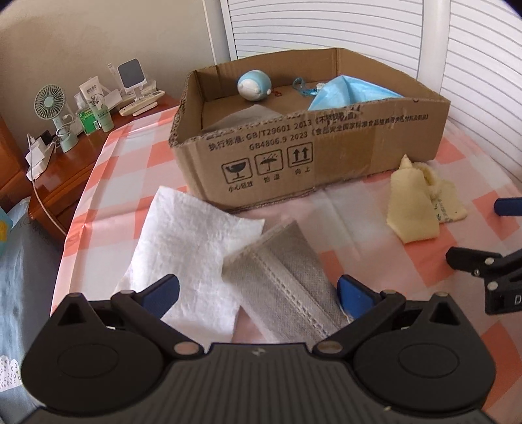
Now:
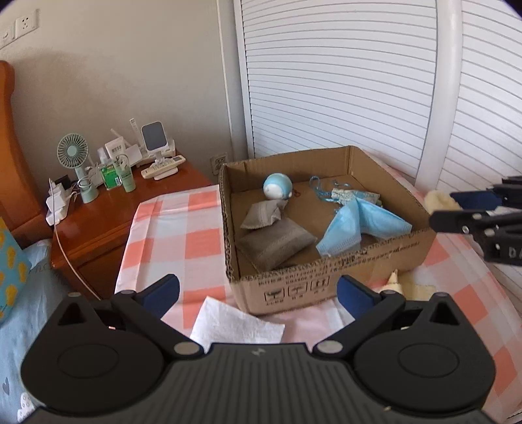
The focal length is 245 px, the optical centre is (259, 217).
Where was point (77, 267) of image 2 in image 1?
[55, 215]
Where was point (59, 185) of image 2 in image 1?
[39, 139]
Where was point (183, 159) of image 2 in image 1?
[162, 92]
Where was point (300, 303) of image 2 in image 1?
[279, 193]
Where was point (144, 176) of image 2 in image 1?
[122, 114]
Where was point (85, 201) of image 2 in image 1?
[65, 150]
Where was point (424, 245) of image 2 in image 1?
[435, 126]
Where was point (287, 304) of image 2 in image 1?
[260, 192]
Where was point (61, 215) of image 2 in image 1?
[41, 168]
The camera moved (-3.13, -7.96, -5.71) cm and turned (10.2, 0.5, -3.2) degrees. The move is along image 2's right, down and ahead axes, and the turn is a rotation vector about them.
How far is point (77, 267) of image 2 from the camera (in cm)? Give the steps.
Match in image 1: (55, 215)
Lens distortion: too large to triangulate
Estimated depth ≈ 46.3 cm
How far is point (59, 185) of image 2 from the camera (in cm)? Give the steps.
Match in image 1: (39, 139)
Lens distortion: too large to triangulate
Estimated depth ≈ 53.8 cm
